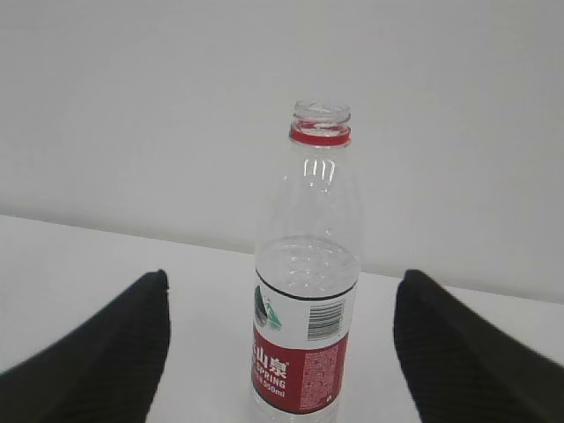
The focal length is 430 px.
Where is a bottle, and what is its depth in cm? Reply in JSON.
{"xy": [310, 229], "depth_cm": 22.7}
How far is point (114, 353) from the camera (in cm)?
8.2
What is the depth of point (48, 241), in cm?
49.0
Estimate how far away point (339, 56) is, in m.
0.397
